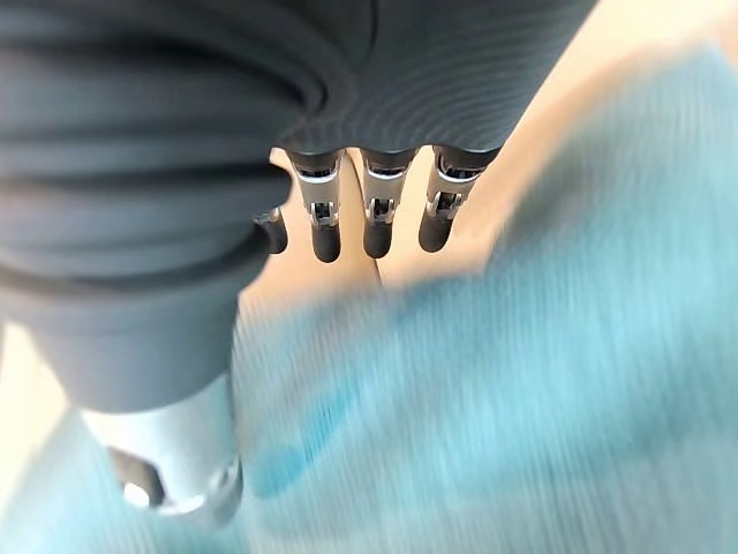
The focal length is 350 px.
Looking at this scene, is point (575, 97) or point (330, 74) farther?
point (575, 97)

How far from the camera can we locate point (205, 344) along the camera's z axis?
6.7 cm

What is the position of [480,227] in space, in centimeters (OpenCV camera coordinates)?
(5.2, -2.7, 15.0)

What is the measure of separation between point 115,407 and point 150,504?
1.24 inches

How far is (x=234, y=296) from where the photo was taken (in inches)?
2.52

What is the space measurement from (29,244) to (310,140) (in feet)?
0.173

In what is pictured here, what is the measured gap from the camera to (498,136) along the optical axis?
9.2 cm

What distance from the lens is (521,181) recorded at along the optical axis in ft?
0.484

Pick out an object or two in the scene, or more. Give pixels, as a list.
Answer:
- teal cushion [552,347]

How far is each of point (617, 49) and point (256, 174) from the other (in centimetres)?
15.9

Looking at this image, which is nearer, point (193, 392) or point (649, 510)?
point (193, 392)

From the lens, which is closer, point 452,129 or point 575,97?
point 452,129

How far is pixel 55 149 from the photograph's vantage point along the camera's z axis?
0.039 meters

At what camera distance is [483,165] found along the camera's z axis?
4.43 inches

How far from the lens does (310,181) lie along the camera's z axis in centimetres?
12.2

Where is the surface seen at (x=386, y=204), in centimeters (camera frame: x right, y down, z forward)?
(1.1, -3.5, 14.1)

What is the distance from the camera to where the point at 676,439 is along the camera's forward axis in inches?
4.21
